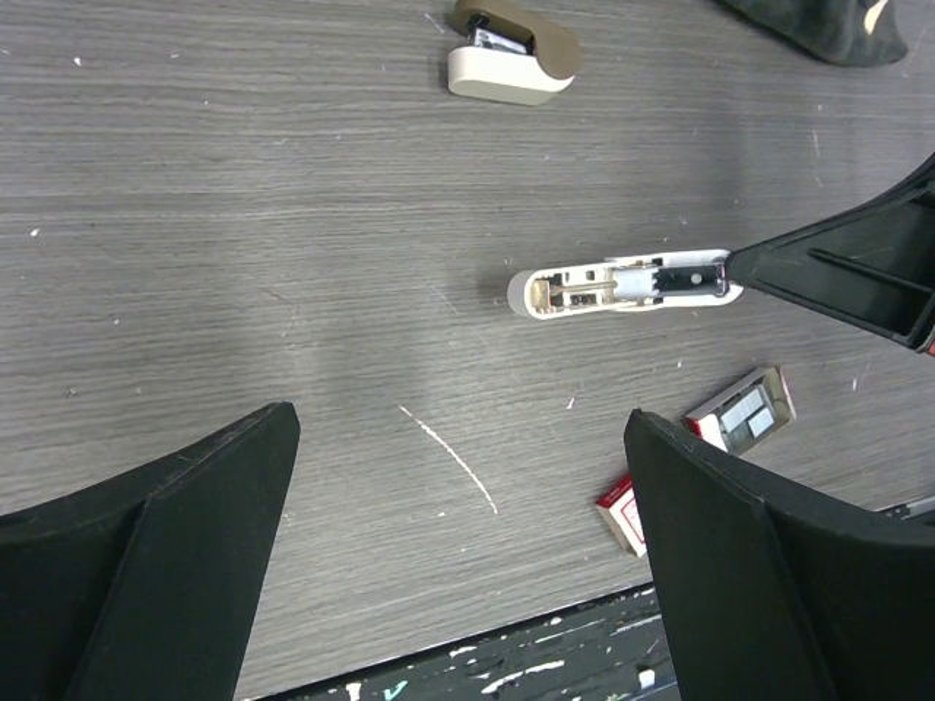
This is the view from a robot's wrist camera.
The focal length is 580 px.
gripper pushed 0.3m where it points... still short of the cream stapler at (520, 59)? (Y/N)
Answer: N
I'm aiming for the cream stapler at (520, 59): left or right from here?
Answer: right
